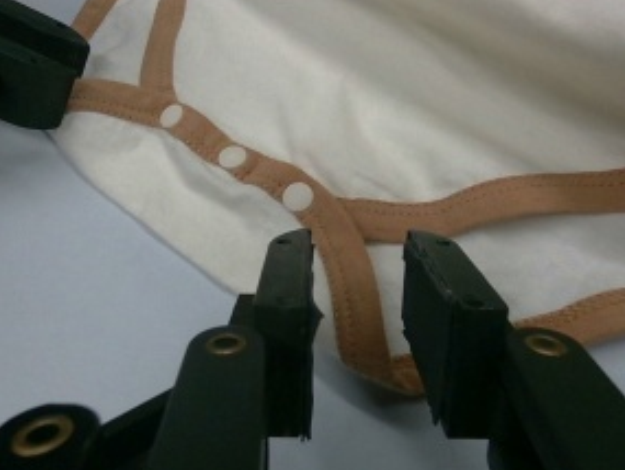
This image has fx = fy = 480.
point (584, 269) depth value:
0.125 m
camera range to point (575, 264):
0.126 m
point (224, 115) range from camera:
0.168 m
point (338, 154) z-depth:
0.154 m
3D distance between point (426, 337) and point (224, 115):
0.117 m
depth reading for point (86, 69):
0.187 m
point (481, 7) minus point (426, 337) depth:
0.053 m
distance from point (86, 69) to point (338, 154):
0.109 m
